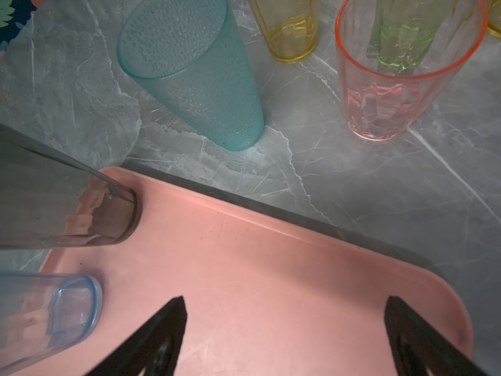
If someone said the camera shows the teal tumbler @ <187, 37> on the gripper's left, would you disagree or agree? agree
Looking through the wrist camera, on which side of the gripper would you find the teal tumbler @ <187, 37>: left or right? left
